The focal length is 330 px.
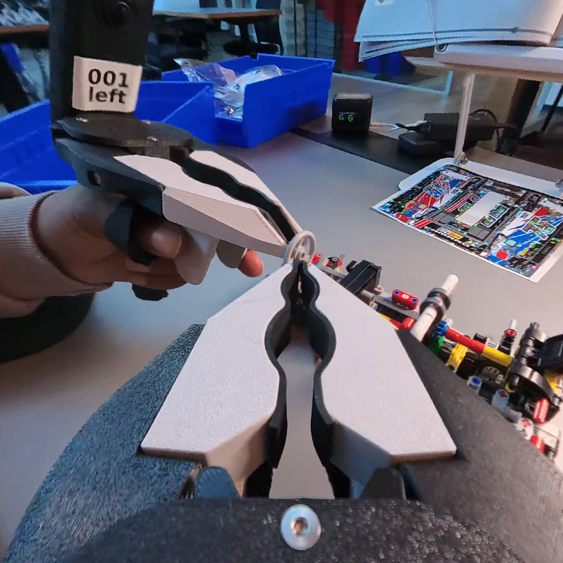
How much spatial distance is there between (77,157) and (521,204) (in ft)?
1.494

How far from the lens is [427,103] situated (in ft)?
11.255

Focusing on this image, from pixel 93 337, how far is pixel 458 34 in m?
0.469

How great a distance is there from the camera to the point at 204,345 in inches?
3.53

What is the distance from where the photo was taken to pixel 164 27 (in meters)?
3.283

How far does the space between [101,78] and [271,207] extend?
133 mm

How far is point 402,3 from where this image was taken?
40.2cm

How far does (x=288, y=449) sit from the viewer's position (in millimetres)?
205

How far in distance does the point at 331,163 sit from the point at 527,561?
1.870 ft

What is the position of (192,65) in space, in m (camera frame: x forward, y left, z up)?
(0.675, 0.167, 0.411)

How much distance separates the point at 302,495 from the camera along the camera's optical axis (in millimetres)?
184

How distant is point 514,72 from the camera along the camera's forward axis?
342 mm

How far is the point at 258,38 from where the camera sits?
3780mm

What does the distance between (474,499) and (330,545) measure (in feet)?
0.088

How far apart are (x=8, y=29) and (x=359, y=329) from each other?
9.829 ft

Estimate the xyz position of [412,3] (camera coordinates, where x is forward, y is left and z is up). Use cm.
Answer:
(39.2, -15.5, 32.1)

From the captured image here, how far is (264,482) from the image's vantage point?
0.627 feet

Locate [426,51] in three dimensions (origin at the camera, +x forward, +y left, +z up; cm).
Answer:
(39.9, -17.5, 27.2)
